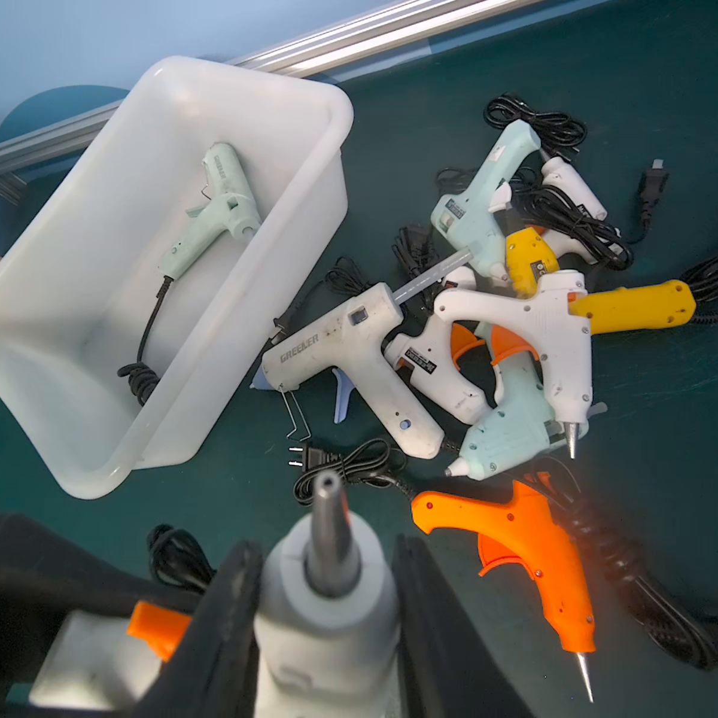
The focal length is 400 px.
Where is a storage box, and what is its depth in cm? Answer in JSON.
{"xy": [55, 318], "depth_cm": 50.3}
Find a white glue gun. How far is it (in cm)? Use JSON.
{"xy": [557, 332], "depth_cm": 30.1}
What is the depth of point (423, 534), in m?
0.333
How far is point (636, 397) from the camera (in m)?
0.315
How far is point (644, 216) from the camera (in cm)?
35.2
